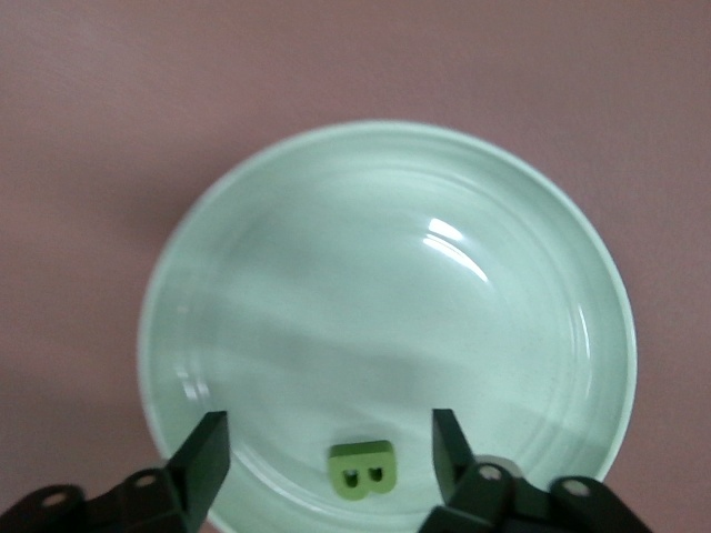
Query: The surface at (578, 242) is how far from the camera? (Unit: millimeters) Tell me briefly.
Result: Maybe 166 millimeters.
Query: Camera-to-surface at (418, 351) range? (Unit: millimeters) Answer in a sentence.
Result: The surface at (418, 351) sits about 193 millimeters away.
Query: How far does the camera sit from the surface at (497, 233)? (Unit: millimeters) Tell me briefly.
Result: Roughly 182 millimeters from the viewpoint.
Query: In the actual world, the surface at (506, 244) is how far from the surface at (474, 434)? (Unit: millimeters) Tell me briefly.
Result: Looks like 88 millimeters.
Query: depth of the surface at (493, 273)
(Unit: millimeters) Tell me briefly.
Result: Roughly 186 millimeters.
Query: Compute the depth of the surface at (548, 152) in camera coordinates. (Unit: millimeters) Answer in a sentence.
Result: I'd estimate 181 millimeters.
